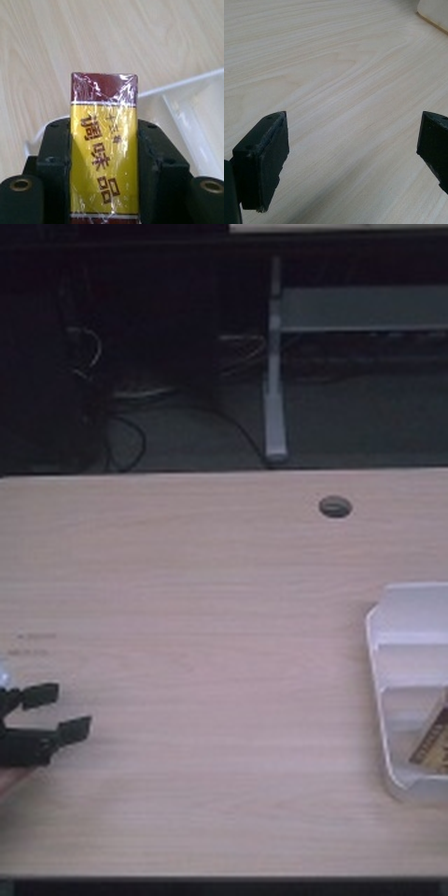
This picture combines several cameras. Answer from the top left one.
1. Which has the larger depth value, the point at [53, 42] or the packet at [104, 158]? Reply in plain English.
Looking at the point at [53, 42] and the packet at [104, 158], the one further back is the point at [53, 42].
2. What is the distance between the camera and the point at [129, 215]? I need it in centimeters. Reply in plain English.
Looking through the camera, the point at [129, 215] is about 8.7 centimeters away.
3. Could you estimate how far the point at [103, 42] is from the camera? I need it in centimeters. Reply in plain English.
The point at [103, 42] appears at a camera distance of 30.9 centimeters.
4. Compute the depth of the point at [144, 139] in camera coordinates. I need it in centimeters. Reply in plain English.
The distance from the camera to the point at [144, 139] is 8.9 centimeters.
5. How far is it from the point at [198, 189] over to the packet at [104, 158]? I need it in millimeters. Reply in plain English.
In the real scene, the point at [198, 189] and the packet at [104, 158] are separated by 31 millimeters, point to point.
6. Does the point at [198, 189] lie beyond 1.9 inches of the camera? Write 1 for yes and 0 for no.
1
